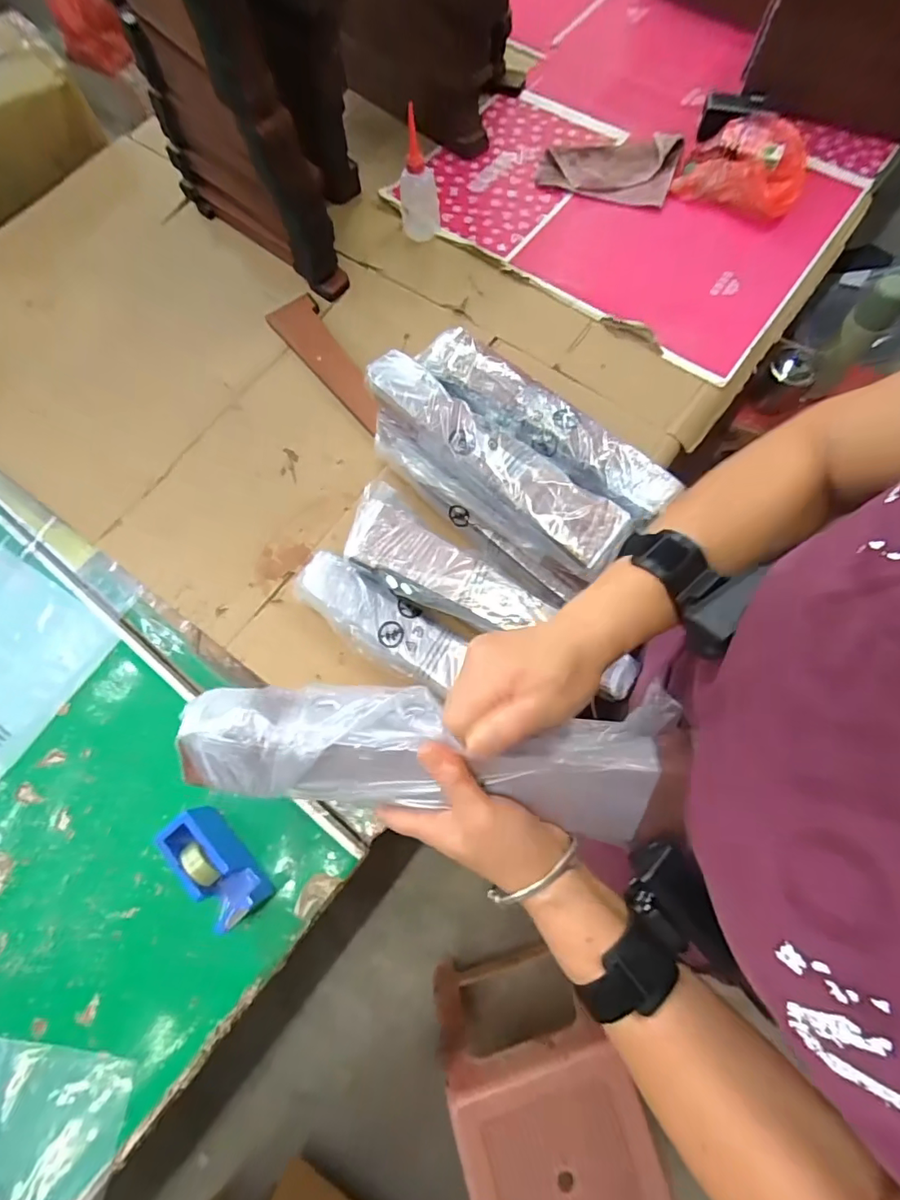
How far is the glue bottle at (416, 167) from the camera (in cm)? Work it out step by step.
Opposite edges: (412, 103), (421, 242)
Physical size ~ 21.6 cm
Apparent size = sqrt((421 - 412)**2 + (242 - 103)**2) = 139 px
Focal length ~ 520 px
Distance from the camera = focal length * physical size / apparent size = 520 * 21.6 / 139 = 80.8 cm
